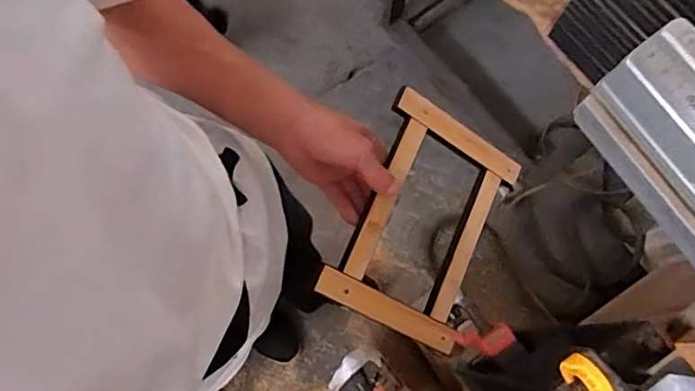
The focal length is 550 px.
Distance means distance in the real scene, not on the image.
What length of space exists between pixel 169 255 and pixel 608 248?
1492mm

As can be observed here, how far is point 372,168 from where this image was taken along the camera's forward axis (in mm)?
552

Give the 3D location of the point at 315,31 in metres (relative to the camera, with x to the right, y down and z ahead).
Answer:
(-0.106, -0.546, 1.831)

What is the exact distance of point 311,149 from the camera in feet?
1.74

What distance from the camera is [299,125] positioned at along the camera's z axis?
517 mm

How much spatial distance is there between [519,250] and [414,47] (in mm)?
685

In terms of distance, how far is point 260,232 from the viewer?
53.7 cm

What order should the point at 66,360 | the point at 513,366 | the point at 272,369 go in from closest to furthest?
the point at 66,360, the point at 513,366, the point at 272,369

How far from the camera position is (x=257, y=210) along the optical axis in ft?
1.78

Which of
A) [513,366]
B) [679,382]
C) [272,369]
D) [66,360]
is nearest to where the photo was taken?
[66,360]

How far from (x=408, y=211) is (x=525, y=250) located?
34.4 centimetres

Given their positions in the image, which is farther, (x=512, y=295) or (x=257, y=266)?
(x=512, y=295)

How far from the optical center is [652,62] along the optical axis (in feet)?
0.89

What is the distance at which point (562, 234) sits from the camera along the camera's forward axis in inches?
64.23

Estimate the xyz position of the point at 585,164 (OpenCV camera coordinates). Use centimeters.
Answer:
(66.4, -8.7, 154.4)

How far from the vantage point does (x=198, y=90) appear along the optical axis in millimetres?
505

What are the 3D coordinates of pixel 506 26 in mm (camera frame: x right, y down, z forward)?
(523, -557, 1816)

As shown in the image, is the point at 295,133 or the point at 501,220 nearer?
the point at 295,133

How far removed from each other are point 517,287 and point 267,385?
72.4cm

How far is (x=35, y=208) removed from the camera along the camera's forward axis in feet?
0.72

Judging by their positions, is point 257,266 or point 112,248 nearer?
point 112,248

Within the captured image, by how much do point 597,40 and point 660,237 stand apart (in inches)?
33.26

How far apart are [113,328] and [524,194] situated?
1.34 metres
